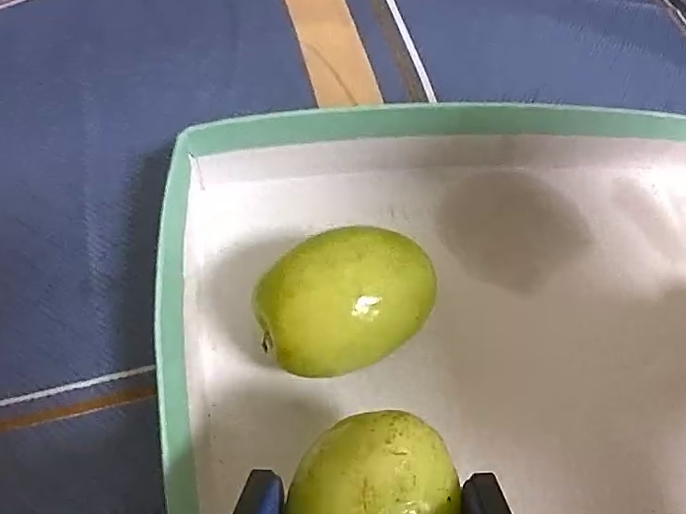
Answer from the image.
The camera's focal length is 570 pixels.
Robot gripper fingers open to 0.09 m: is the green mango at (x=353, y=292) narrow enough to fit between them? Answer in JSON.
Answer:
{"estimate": true}
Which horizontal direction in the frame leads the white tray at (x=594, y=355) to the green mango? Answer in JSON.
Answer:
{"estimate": "left"}
